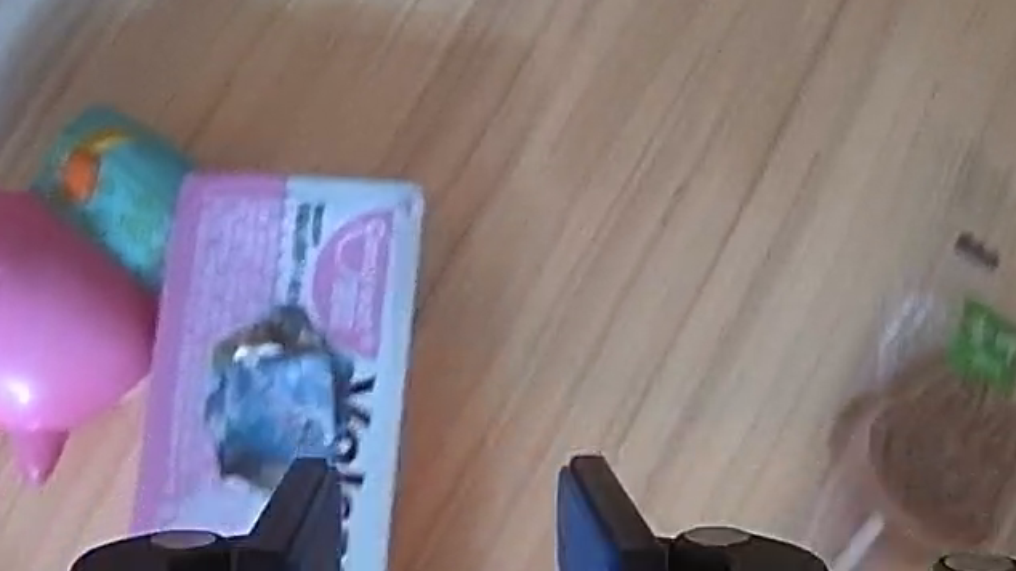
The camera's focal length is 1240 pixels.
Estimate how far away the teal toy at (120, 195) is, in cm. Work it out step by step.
Real span ≈ 2.2 cm
Endpoints: (87, 233), (168, 142)
Span in the image = √((168 - 87)² + (233 - 142)²) = 122 px
Distance from the camera = focal length × real span / span in the image = 1240 × 2.2 / 122 = 22.4 cm
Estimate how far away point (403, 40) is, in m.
0.237
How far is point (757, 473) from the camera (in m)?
0.203
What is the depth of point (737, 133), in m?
0.222
